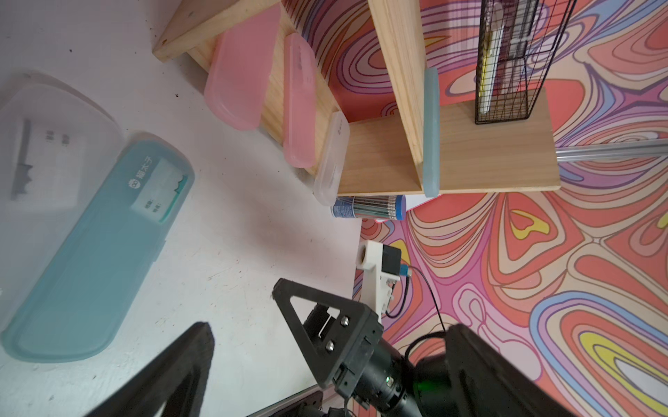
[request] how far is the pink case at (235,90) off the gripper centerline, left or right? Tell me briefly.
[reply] Approximately 12.6 centimeters to the left.
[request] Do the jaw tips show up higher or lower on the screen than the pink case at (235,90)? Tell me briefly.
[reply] In the image, the jaw tips appear lower than the pink case at (235,90).
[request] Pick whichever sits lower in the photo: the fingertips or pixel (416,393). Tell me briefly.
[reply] Pixel (416,393) is lower in the photo.
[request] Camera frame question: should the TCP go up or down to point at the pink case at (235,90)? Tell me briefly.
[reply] Up, in its own frame.
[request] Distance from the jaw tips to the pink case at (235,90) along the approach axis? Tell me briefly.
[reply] 26.2 centimeters in the pointing direction.
